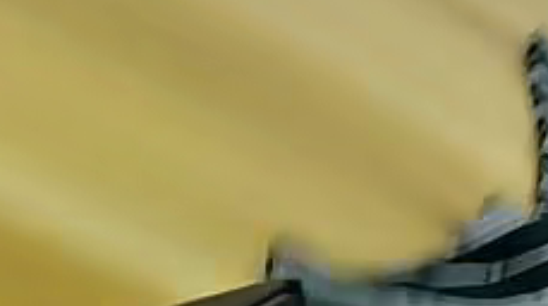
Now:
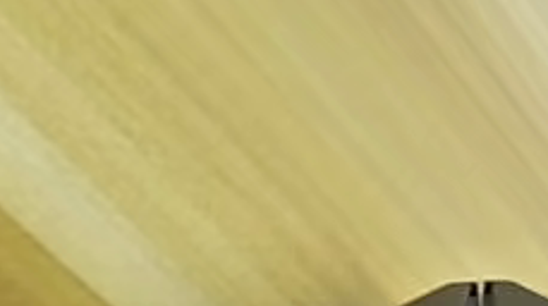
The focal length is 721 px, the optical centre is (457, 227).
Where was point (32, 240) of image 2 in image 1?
[74, 236]
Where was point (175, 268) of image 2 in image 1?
[142, 237]
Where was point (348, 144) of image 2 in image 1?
[232, 164]
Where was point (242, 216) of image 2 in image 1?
[173, 209]
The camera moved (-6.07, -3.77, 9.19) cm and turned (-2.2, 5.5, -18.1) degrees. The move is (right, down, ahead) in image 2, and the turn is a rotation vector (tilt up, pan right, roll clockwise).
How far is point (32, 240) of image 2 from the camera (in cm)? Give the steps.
Match in image 1: (74, 236)
Lens distortion: small
With the camera's turn undone = (74, 236) rotated by (2.2, -5.5, 18.1) degrees = (2, 70)
Disparity in y = 70 - 240 = -170 px
Pixels from centre = 70 - 227 = -157 px
Depth = (focal length * move down - pixels from centre * move ahead) / disparity = (721 * (-3.77) - (-157) * 9.19) / (-170) = (-2718.17 - (-1442.83)) / (-170) = -1275.34 / (-170) = 7.5 cm
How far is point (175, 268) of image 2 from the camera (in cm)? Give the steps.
Match in image 1: (142, 237)
Lens distortion: small
With the camera's turn undone = (142, 237) rotated by (2.2, -5.5, 18.1) degrees = (74, 95)
Disparity in y = 95 - 268 = -173 px
Pixels from centre = 95 - 227 = -132 px
Depth = (focal length * move down - pixels from centre * move ahead) / disparity = (721 * (-3.77) - (-132) * 9.19) / (-173) = (-2718.17 - (-1213.08)) / (-173) = -1505.09 / (-173) = 8.7 cm
